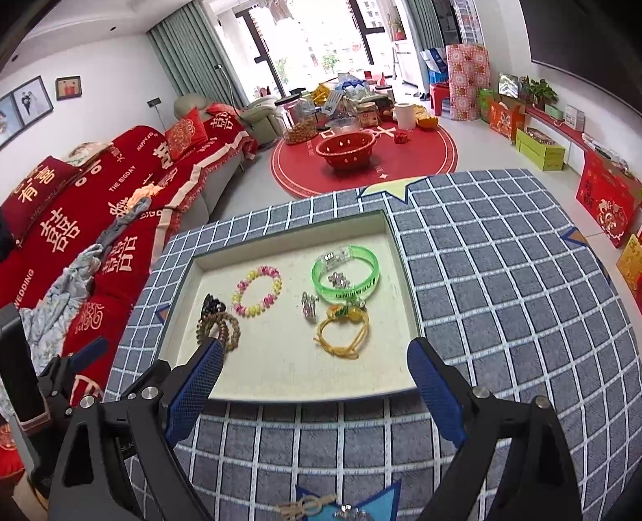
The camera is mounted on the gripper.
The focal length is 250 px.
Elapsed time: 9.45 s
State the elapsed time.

9.45 s

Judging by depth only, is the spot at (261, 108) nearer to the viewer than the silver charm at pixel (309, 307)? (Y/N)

N

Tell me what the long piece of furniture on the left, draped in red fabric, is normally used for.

It is a sofa, normally used for sitting or lounging on.

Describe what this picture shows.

Two black robot grippers reach toward a shallow tray of bracelets and charms on a checked cloth, in a living room with red decorations.

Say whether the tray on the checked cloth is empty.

No, it isn't empty.

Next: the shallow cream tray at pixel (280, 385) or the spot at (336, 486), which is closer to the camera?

The spot at (336, 486)

